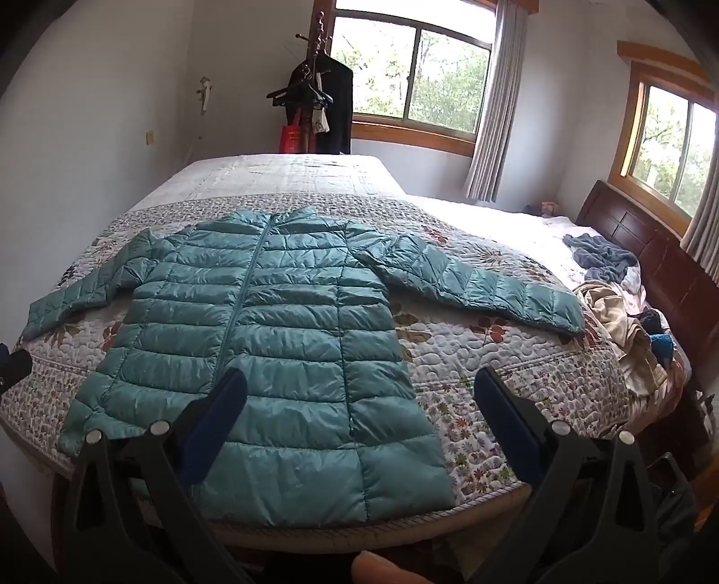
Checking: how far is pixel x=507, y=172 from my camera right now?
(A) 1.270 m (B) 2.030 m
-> B
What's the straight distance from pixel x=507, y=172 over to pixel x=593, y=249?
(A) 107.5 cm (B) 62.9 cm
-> A
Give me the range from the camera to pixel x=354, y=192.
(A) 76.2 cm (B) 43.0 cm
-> A
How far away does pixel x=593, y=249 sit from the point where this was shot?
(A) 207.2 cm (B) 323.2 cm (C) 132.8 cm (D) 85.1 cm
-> C
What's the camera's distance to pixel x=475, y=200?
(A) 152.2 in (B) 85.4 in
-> B
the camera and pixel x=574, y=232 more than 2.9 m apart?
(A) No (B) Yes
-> A
